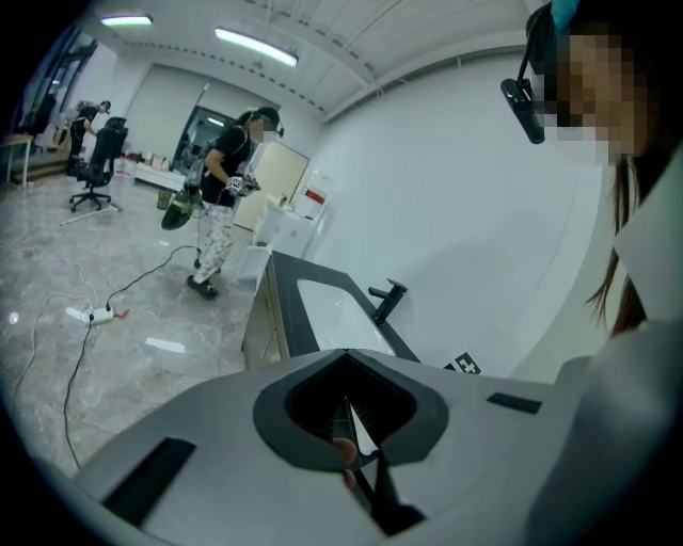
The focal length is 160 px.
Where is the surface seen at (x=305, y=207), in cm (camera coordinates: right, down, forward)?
(-32.0, -54.8, 131.8)

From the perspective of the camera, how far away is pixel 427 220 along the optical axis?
0.638 metres

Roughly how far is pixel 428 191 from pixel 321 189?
3.110 feet

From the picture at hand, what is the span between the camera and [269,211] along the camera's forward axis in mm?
1778

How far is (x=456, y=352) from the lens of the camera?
16.86 inches

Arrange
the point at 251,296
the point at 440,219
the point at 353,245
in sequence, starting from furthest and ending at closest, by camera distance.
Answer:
the point at 251,296, the point at 353,245, the point at 440,219

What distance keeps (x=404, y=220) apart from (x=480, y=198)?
346 millimetres

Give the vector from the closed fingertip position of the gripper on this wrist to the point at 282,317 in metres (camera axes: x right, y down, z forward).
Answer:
(-0.166, 0.068, 0.286)

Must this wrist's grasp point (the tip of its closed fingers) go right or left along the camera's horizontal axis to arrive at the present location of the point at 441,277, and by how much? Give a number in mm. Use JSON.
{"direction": "right", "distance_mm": 354}

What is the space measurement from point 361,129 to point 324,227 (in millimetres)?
1223

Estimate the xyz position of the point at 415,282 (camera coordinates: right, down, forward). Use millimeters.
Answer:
(295, 46, 620)

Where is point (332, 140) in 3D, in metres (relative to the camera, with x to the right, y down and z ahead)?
(-0.164, -2.046, 2.112)

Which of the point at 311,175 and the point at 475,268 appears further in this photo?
the point at 311,175

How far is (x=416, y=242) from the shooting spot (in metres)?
0.657

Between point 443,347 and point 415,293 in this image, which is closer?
point 443,347

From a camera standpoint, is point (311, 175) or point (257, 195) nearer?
point (311, 175)

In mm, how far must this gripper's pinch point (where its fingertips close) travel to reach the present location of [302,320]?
351

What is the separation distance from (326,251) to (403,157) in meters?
0.855

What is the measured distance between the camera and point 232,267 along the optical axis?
5.143 feet

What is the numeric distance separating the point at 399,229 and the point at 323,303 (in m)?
0.501

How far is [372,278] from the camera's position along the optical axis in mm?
807

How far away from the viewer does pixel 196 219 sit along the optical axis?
1.989 m

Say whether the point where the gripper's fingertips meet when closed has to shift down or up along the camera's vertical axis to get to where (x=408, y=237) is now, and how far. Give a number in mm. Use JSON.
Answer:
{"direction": "up", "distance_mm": 207}

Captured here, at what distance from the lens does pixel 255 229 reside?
6.891ft

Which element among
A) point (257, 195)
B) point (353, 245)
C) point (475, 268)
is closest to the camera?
point (475, 268)

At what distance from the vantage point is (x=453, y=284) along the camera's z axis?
500 millimetres

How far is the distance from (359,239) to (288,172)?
262.3 cm
